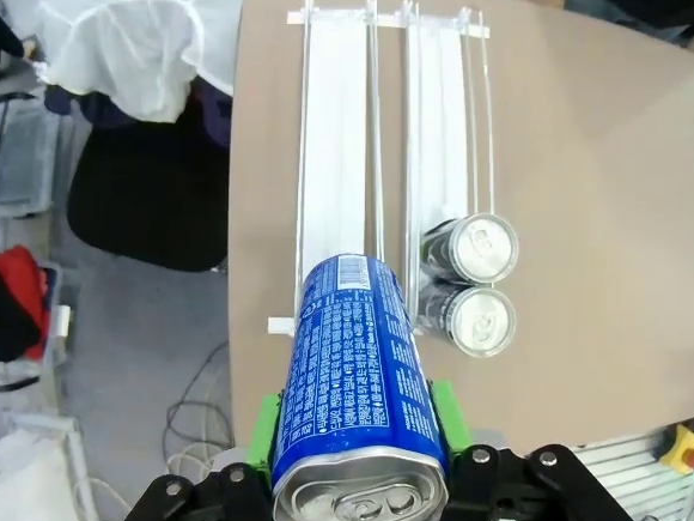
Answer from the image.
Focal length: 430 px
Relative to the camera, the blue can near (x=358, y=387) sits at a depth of 11.3 cm.
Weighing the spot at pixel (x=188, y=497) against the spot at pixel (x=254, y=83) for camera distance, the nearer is the spot at pixel (x=188, y=497).
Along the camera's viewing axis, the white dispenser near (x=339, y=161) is 46.0 cm out.
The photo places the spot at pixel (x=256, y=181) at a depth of 46.1 cm.
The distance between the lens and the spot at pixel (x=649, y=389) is 48.5 cm.
